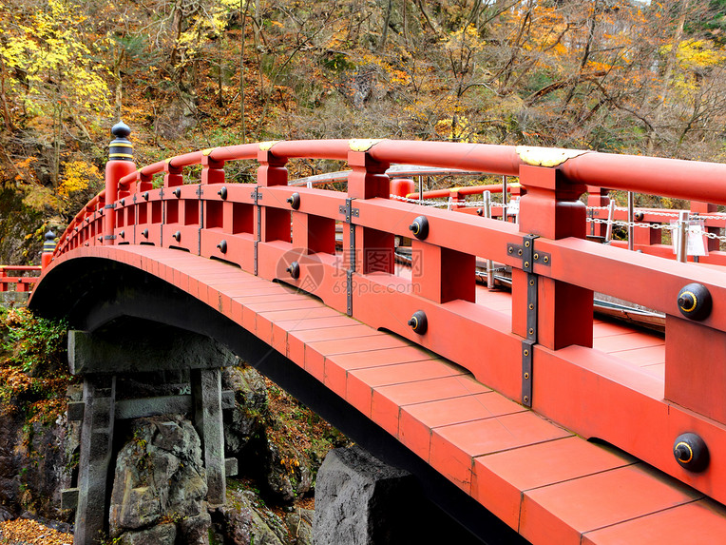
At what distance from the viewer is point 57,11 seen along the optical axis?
633 inches

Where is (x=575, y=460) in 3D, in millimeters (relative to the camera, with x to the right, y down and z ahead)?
(728, 646, 2159)

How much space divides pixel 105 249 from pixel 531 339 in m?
6.26

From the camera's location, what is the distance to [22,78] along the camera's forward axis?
17.7 metres

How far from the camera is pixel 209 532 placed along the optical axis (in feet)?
34.2

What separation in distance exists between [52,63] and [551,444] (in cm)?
1667

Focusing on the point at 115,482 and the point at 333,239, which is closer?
the point at 333,239

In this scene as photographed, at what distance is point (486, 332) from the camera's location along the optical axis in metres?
2.76

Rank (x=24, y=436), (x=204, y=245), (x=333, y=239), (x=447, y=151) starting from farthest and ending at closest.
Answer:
(x=24, y=436) > (x=204, y=245) > (x=333, y=239) > (x=447, y=151)

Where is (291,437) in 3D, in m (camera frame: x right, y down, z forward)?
(-1.68, 3.84, 14.54)

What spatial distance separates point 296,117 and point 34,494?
38.0 feet

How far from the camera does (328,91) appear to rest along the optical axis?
20.6m

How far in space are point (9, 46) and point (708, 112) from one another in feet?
58.5

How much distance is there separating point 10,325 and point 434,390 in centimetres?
1307

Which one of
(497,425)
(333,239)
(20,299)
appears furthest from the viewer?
(20,299)

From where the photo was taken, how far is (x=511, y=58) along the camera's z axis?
17090 millimetres

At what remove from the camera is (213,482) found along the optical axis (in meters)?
10.9

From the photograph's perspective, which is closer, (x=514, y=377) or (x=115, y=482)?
(x=514, y=377)

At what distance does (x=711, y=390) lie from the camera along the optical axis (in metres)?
1.88

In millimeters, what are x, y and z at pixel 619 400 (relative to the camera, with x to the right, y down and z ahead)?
(868, 435, 2136)

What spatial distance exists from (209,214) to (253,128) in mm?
14542

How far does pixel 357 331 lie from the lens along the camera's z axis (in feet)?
11.9
